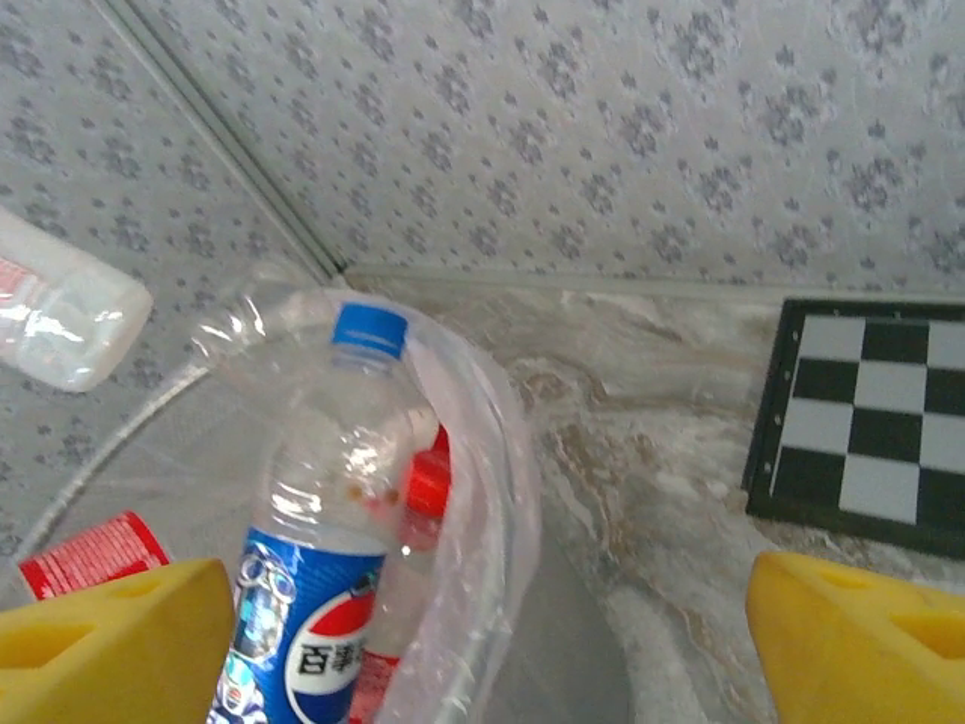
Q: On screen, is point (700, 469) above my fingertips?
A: yes
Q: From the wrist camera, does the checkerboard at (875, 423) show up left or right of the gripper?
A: right
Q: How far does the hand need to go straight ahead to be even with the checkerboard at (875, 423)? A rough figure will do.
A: approx. 0.27 metres
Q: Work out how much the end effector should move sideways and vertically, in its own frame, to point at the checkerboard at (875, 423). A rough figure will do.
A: 0.27 metres to the right; 0.13 metres down
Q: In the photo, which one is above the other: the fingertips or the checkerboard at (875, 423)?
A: the checkerboard at (875, 423)
